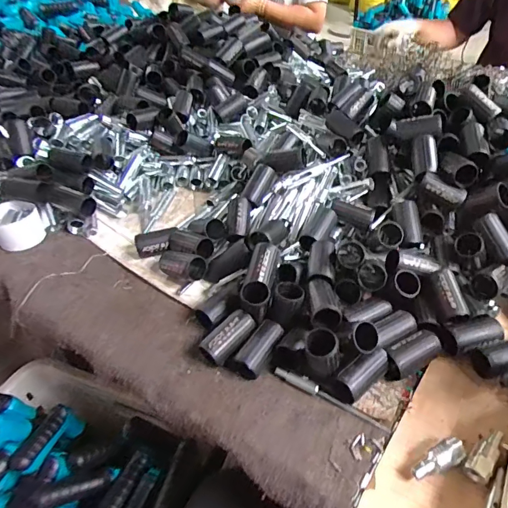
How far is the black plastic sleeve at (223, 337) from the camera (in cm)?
46.4
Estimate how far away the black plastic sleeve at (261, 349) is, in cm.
45.1
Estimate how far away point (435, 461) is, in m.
0.360
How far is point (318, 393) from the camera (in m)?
0.421
